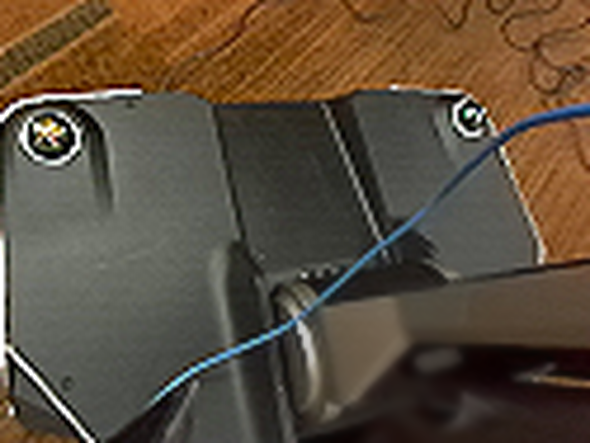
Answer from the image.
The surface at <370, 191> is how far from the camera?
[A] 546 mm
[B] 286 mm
A
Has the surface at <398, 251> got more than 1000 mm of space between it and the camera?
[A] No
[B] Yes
A
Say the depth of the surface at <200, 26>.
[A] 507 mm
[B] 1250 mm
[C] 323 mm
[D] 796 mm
D
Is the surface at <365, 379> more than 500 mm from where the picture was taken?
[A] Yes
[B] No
B
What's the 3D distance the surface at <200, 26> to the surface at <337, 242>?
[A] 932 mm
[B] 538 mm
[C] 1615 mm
B
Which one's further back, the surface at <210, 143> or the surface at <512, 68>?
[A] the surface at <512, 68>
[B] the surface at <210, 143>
A
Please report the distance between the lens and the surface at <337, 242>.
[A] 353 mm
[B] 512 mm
B
